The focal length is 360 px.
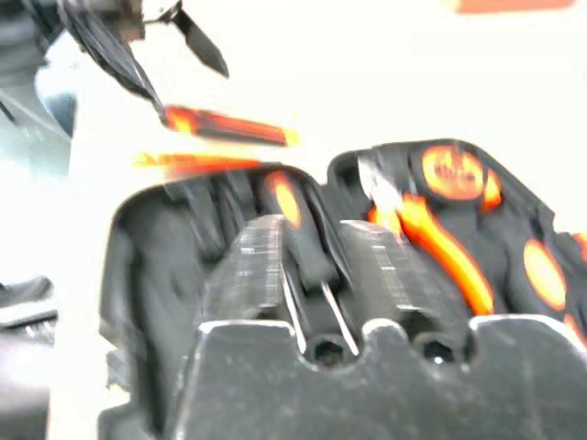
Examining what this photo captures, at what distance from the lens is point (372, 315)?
78 millimetres

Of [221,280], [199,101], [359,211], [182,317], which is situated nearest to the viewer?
[221,280]

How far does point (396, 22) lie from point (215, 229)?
1.550 feet

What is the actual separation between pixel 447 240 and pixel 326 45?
34.5 cm

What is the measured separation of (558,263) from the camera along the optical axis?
0.225 metres

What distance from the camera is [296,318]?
20.0cm

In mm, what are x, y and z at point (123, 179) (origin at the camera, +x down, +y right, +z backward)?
(-32, -131, -288)

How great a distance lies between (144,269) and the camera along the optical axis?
22.4 centimetres

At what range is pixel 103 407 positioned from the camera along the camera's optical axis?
6.97 inches

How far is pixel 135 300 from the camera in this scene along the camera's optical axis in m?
0.204

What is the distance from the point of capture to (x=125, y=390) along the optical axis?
0.560 ft

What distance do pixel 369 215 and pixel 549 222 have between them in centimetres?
12.1

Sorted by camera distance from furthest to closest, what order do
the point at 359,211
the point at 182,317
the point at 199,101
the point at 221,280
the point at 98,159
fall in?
1. the point at 199,101
2. the point at 98,159
3. the point at 359,211
4. the point at 182,317
5. the point at 221,280

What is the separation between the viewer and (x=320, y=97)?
38.3 cm

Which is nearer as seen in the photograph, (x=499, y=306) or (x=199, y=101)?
(x=499, y=306)

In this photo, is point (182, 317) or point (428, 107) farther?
point (428, 107)

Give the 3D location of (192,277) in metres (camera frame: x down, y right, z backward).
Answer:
(0.035, -0.059, -0.224)

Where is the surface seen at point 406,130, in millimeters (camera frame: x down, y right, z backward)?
(-85, 113, -348)

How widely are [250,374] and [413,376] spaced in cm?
2.2

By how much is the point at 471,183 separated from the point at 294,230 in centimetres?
13.7

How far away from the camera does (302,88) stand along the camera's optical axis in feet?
1.296

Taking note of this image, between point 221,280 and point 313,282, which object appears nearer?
point 221,280

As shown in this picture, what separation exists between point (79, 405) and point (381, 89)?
1.256 feet
